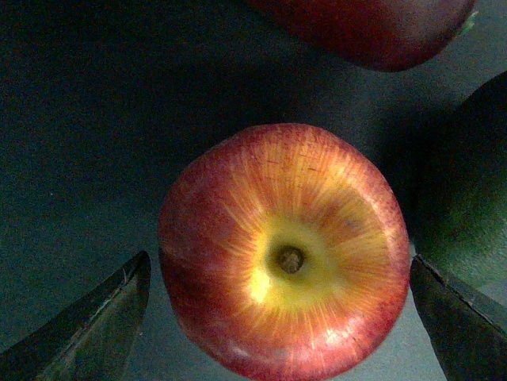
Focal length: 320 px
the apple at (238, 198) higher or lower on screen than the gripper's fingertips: higher
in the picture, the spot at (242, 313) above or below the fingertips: below
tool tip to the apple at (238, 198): 1.3in
